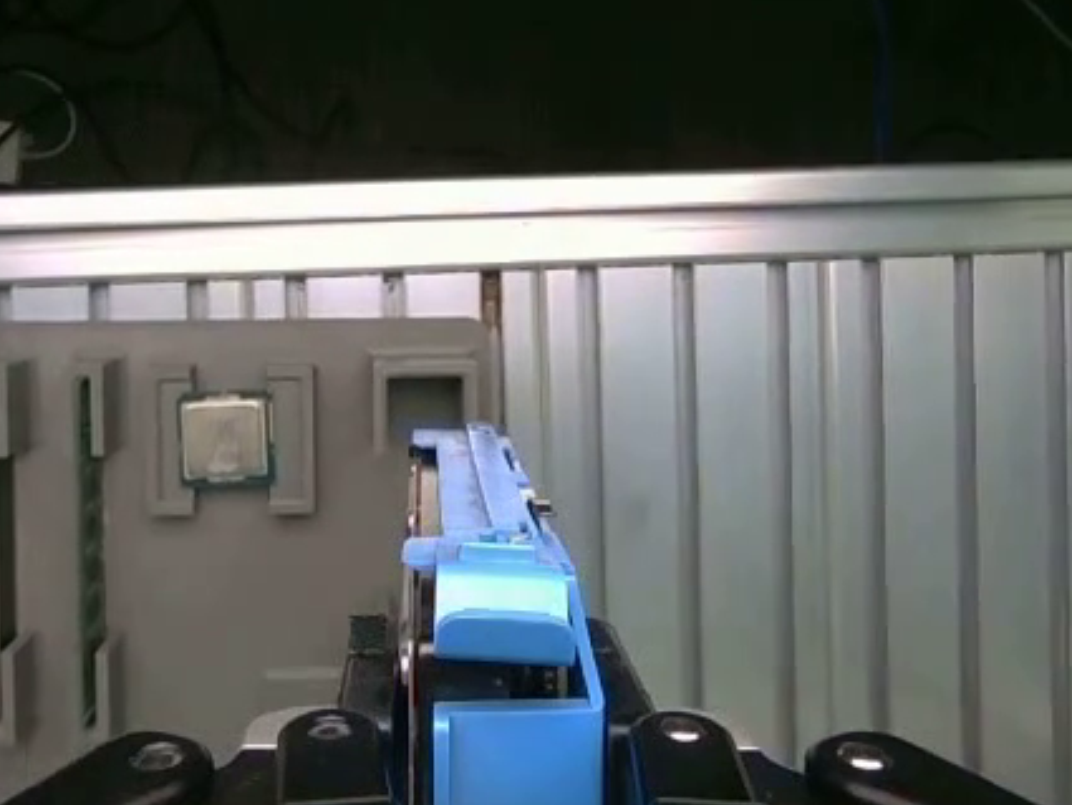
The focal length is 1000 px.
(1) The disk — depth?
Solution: 15.9 centimetres
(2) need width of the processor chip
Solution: 3.4 centimetres
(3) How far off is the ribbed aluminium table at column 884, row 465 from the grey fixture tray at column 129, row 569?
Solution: 31.2 centimetres
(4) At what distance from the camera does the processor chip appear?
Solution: 38.5 centimetres
